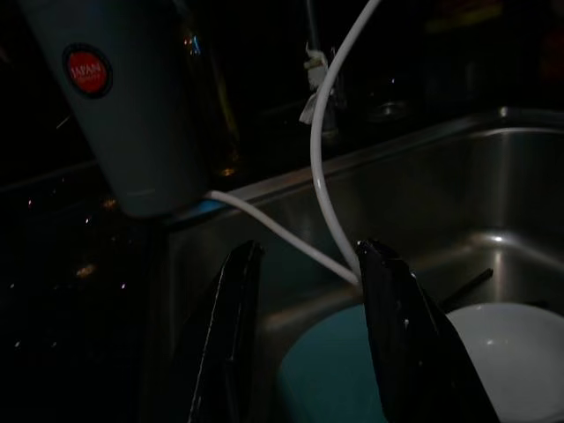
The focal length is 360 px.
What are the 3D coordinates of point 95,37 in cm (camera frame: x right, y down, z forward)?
(-16.1, -14.4, 31.0)

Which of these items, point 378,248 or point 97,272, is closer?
point 378,248

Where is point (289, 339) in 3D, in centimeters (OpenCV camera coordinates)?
(0.8, 16.9, 45.1)

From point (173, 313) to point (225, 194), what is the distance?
0.174m

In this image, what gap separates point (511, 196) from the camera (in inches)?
19.47

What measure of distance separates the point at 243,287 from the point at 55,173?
0.487 m

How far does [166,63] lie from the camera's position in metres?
0.358

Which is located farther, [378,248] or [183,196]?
[183,196]

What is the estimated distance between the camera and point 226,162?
1.501 ft

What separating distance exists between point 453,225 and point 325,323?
0.235 metres

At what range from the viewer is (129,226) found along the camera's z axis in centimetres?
38.6

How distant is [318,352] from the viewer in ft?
1.411

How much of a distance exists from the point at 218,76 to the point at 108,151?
0.498 feet

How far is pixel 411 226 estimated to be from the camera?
1.636 ft

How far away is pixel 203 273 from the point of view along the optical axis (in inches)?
15.54

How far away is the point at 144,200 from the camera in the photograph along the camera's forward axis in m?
0.380

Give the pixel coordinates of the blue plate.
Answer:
(331, 378)

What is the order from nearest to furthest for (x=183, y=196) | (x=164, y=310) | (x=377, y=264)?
(x=377, y=264), (x=164, y=310), (x=183, y=196)
